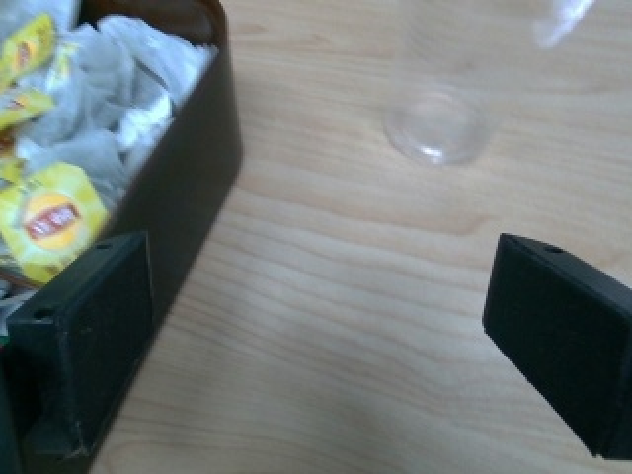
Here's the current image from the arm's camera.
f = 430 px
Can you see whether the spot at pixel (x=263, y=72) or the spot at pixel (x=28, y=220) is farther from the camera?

the spot at pixel (x=263, y=72)

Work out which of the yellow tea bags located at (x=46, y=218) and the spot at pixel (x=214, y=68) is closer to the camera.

the yellow tea bags located at (x=46, y=218)

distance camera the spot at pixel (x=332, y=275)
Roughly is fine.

about 167 millimetres

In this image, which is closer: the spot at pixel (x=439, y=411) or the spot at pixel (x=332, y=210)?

the spot at pixel (x=439, y=411)

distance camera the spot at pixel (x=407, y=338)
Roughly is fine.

about 156 millimetres

